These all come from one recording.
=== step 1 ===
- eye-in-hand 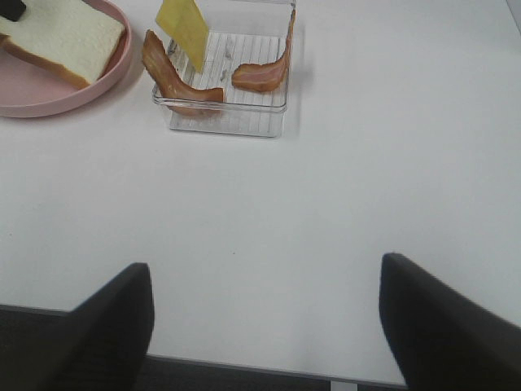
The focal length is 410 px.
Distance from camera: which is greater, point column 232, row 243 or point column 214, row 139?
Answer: Point column 214, row 139.
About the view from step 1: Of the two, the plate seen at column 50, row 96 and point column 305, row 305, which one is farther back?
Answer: The plate seen at column 50, row 96.
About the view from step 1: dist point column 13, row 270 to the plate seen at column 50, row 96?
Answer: About 199 millimeters.
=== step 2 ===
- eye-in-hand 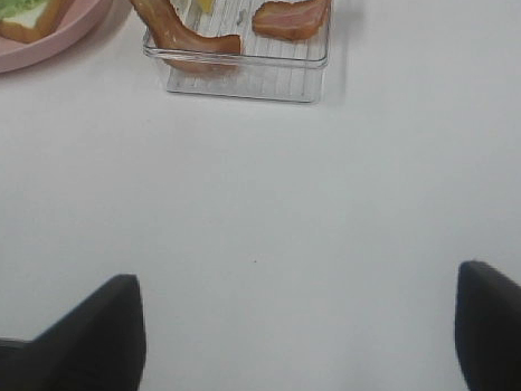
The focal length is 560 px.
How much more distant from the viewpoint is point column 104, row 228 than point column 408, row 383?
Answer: About 58 millimeters.
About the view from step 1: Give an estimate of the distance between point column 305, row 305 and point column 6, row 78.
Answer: About 412 millimeters.
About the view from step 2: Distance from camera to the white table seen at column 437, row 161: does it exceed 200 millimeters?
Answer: Yes.
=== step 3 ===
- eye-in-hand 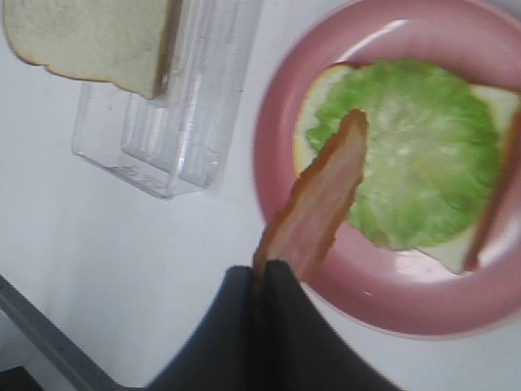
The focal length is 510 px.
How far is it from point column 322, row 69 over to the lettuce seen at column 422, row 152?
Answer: About 99 millimeters.
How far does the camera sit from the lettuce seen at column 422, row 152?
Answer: About 299 millimeters.
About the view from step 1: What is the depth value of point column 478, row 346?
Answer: About 70 millimeters.
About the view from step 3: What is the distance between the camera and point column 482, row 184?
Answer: About 282 millimeters.
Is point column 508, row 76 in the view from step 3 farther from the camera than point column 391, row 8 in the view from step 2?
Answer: No.
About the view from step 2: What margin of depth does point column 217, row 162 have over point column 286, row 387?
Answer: About 80 millimeters.
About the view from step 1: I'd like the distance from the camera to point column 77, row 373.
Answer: About 72 millimeters.
